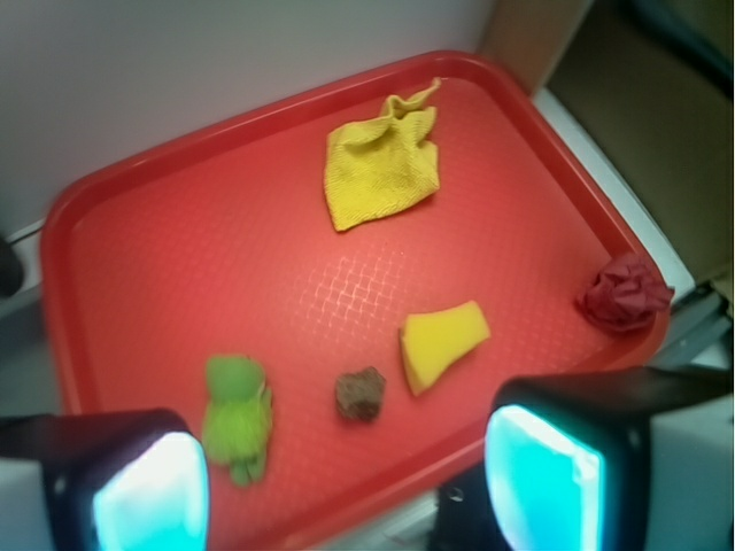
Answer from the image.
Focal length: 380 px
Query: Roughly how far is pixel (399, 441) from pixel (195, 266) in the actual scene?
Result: My estimate is 20.6 cm.
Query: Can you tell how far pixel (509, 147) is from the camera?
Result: 33.8 cm, roughly.
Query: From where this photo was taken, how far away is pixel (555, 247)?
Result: I'd say 31.2 cm.
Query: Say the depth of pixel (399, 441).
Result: About 26.9 cm.
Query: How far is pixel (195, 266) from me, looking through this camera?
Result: Its depth is about 30.4 cm.
